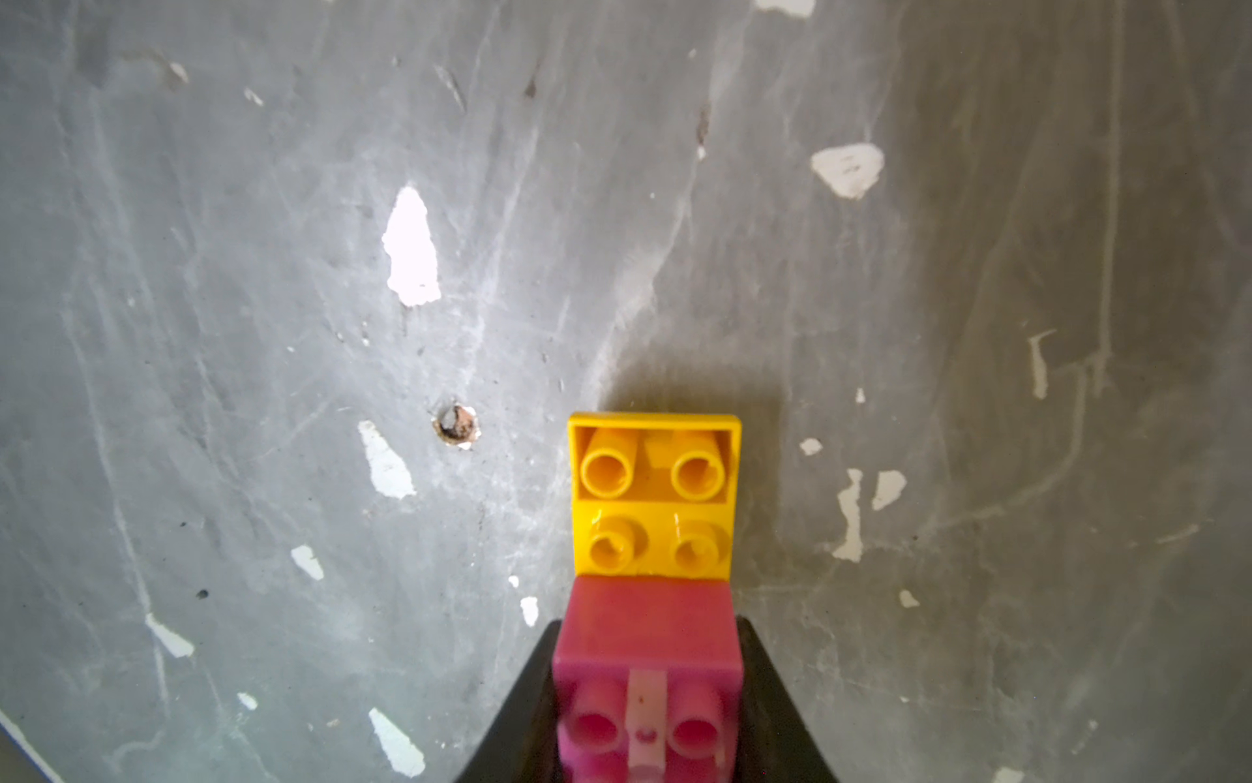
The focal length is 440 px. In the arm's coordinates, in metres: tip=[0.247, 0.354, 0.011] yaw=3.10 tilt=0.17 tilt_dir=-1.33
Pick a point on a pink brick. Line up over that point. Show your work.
Pink brick: at (647, 678)
Where the gripper would land: (643, 645)
Gap right in the picture ≈ 0.002 m
Gap up in the picture ≈ 0.014 m (measured parallel to the ground, though from here the point appears below the landing spot)
Picture right, in the arm's axes = (cos(yaw), sin(yaw)) = (cos(3.10), sin(3.10)) = (-0.999, 0.042)
Picture up, in the arm's axes = (-sin(yaw), cos(yaw)) = (-0.042, -0.999)
Move = gap right · picture right + gap up · picture up = 0.002 · (-0.999, 0.042) + 0.014 · (-0.042, -0.999) = (-0.003, -0.014) m
Goal = tip + move = (0.247, 0.354) + (-0.003, -0.014) = (0.244, 0.340) m
Distance to move = √((-0.003)² + (-0.014)²) = 0.014 m
Lined up before the move (within 0.02 m)? 0.014 < 0.02, so yes
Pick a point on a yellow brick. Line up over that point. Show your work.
Yellow brick: at (654, 501)
Where the gripper would land: (643, 645)
Gap right in the picture ≈ 0.003 m
Gap up in the picture ≈ 0.034 m
Picture right, in the arm's axes = (cos(yaw), sin(yaw)) = (cos(3.10), sin(3.10)) = (-0.999, 0.042)
Picture up, in the arm's axes = (-sin(yaw), cos(yaw)) = (-0.042, -0.999)
Move = gap right · picture right + gap up · picture up = 0.003 · (-0.999, 0.042) + 0.034 · (-0.042, -0.999) = (-0.004, -0.034) m
Goal = tip + move = (0.247, 0.354) + (-0.004, -0.034) = (0.243, 0.320) m
Distance to move = √((-0.004)² + (-0.034)²) = 0.034 m
Lined up before the move (within 0.02 m)? 0.034 ≥ 0.02, so no
